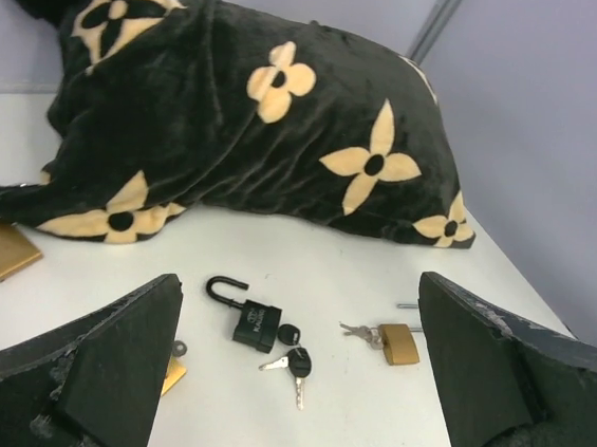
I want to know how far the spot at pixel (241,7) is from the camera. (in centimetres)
56.5 cm.

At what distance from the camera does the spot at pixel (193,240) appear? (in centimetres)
55.6 cm.

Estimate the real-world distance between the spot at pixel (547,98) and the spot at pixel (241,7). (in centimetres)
58.1 cm.

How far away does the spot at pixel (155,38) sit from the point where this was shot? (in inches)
17.9 in.

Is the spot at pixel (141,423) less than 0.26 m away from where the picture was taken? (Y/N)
Y.

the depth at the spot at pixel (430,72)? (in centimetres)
94.9 cm.

